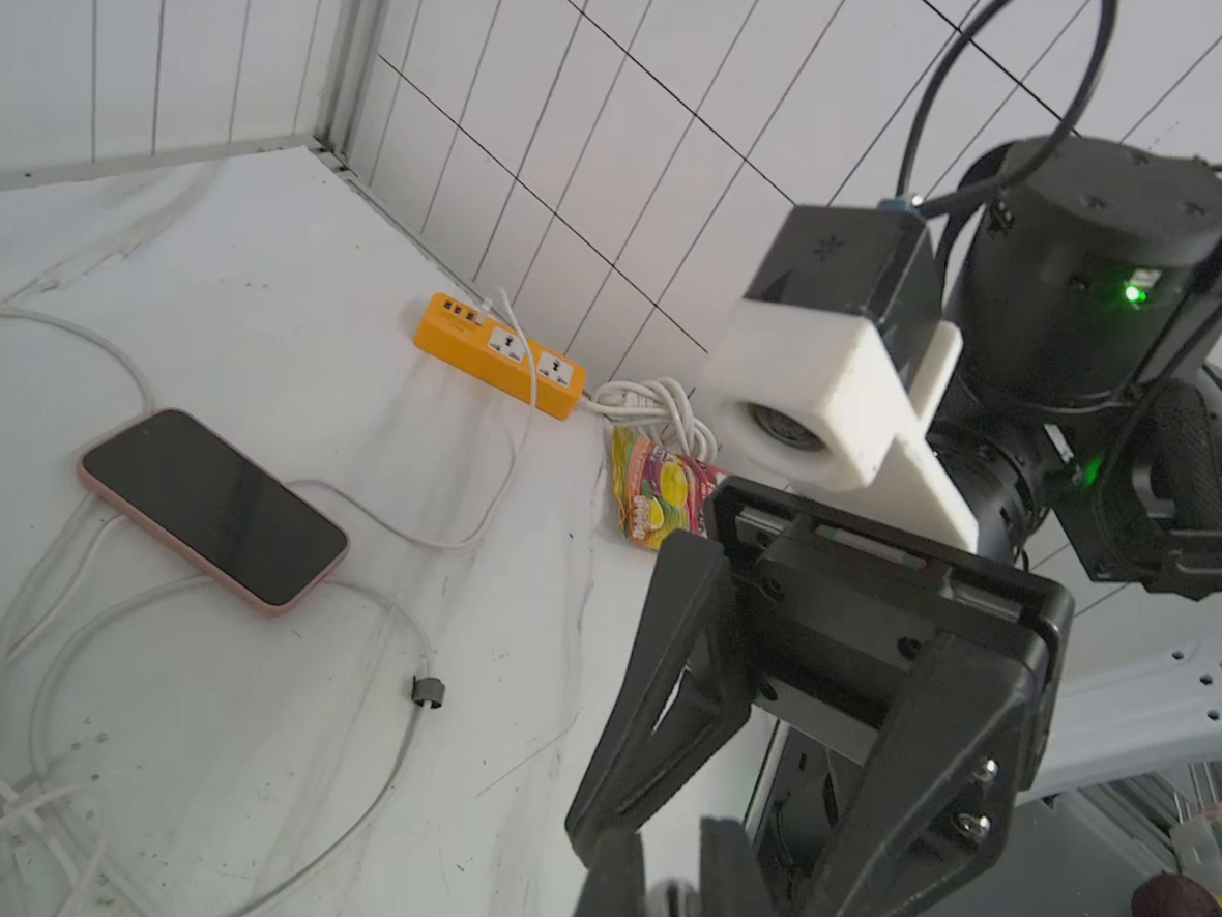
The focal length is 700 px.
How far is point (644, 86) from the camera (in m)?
0.63
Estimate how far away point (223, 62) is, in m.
0.62
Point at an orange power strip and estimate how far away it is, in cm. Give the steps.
Position in the image: (462, 338)
Endpoints: (423, 316), (580, 396)
Apparent size = sqrt((580 - 423)^2 + (396 - 316)^2) = 176 px
True size ≈ 15.5 cm
Distance = focal length * true size / apparent size = 700 * 15.5 / 176 = 61.6 cm
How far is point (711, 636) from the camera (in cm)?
18.0
